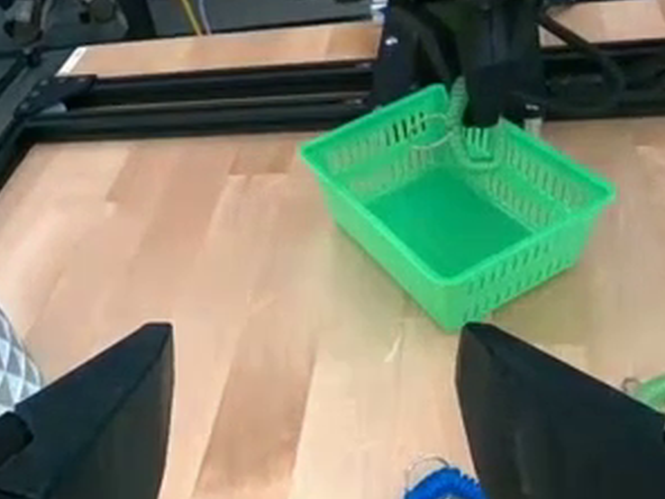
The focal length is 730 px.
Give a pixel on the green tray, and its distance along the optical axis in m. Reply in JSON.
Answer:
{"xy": [461, 216], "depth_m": 0.476}

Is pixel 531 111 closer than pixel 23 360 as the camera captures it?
No

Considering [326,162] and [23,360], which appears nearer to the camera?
[23,360]

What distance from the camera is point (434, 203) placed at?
0.49 m

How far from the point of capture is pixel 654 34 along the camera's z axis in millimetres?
586

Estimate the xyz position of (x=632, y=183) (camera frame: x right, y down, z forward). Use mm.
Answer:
(186, -42, 477)

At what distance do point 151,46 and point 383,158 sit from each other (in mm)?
344

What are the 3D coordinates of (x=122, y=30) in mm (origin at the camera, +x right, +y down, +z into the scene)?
(-825, -858, 2756)

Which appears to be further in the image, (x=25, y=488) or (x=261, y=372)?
(x=261, y=372)

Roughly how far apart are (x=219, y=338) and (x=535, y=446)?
1.162ft

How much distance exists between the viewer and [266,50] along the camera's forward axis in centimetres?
66.2

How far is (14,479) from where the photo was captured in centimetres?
5.9

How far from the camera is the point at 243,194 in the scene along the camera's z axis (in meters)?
0.53

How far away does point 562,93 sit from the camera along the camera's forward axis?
52.3cm

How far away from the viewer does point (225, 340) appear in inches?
16.76

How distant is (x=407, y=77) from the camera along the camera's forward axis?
544 millimetres

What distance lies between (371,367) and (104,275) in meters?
0.20

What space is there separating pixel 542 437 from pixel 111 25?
9.783 ft
